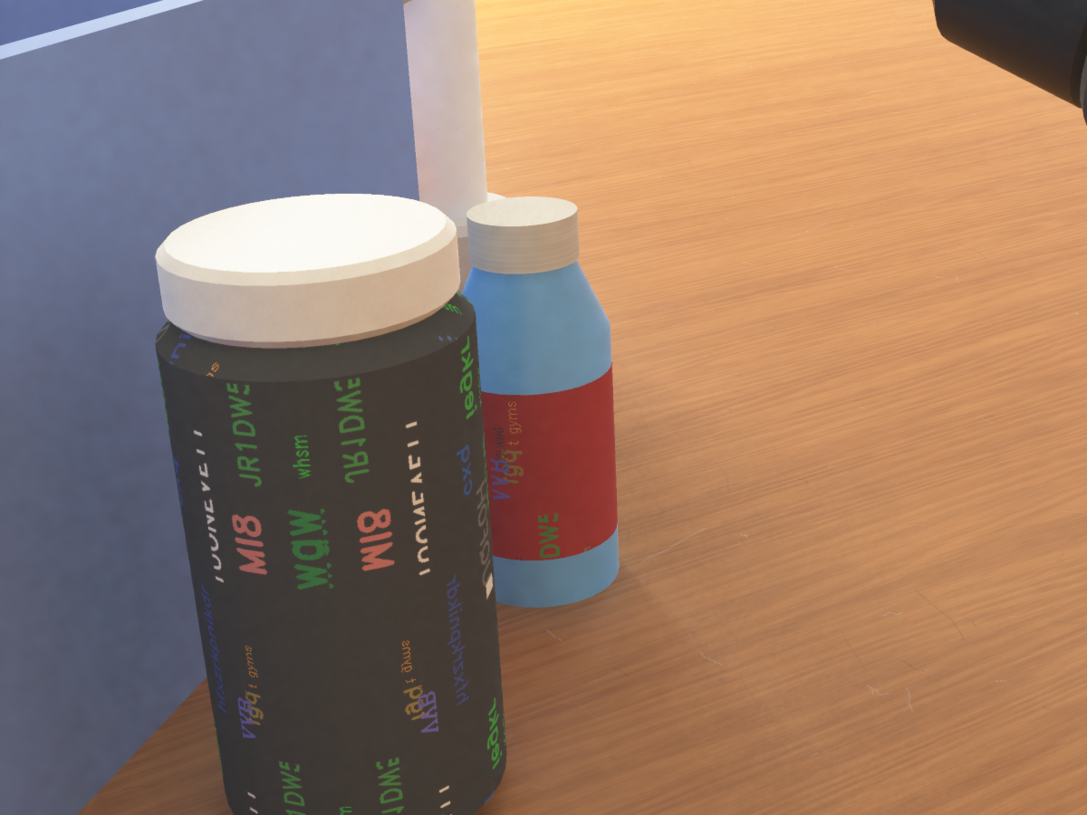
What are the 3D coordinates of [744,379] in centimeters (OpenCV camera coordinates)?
(7.7, -1.1, 58.8)

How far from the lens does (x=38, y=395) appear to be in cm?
33.2

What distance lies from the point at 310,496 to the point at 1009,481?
0.278 meters

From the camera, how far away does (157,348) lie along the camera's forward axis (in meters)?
0.308

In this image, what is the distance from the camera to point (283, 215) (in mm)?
321

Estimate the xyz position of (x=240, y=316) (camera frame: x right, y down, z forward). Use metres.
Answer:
(-0.057, -0.017, 0.287)

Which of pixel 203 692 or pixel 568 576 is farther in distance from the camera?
pixel 568 576

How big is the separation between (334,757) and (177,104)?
0.537 feet

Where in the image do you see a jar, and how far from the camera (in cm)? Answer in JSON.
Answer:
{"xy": [335, 504], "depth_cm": 29.8}

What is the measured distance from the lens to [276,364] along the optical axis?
28.9 cm

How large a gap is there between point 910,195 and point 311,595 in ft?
1.933

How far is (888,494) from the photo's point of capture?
49.0 cm

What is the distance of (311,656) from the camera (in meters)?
0.310

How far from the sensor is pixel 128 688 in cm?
37.4

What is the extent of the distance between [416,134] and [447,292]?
384mm

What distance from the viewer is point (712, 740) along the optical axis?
372 mm

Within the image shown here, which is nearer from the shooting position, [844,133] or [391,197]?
[391,197]

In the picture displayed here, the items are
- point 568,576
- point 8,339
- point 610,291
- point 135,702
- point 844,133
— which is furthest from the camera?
point 844,133
